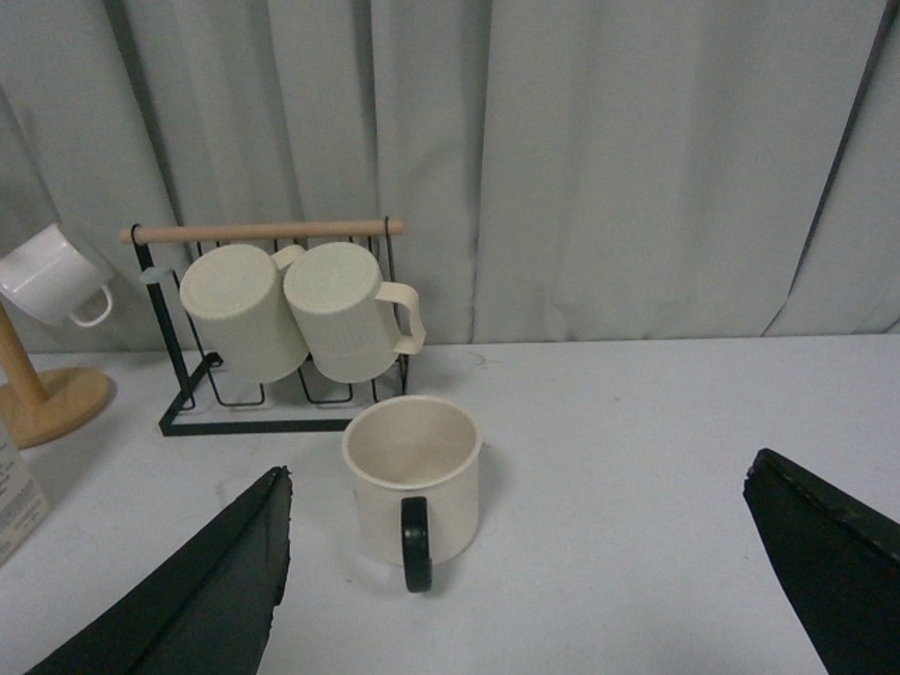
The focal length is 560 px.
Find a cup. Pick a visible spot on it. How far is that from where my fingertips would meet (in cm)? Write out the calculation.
Where the fingertips would meet: pixel (494, 470), depth ≈ 10.0 cm
Cup: pixel (411, 449), depth ≈ 44.0 cm
Forward = object depth - fingertip depth = 44.0 - 10.0 = 34.0 cm
Right of the fingertips ≈ -3.9 cm
Down from the fingertips ≈ 6.0 cm
Straight-line distance = √(forward² + right² + down²) = √(34.0² + (-3.9)² + 6.0²) = 34.7 cm
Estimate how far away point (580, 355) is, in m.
0.621
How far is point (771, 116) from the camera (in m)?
0.483
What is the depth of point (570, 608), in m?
0.359
